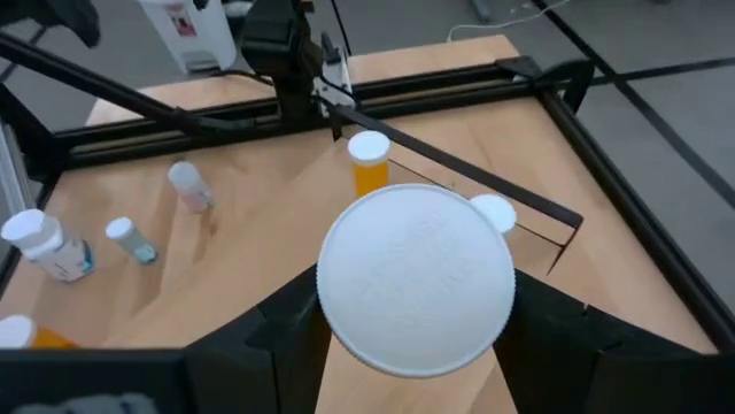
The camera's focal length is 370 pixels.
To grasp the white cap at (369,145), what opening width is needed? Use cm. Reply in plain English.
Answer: About 2.5 centimeters across.
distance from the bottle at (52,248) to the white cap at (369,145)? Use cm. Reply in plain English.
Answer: Roughly 37.7 centimeters.
